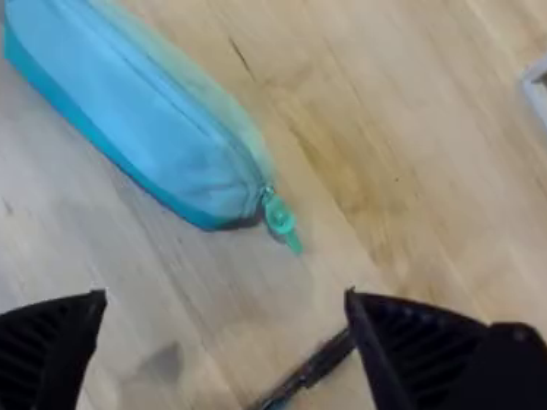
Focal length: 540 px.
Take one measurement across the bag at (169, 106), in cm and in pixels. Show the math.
Physical size ~ 8.9 cm
Endpoints: (117, 166), (201, 71)
Size in pixels = sqrt((201 - 117)**2 + (166 - 71)**2) = 127 px
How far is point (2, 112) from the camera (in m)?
0.406
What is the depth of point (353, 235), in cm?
40.1
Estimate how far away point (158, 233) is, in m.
0.396
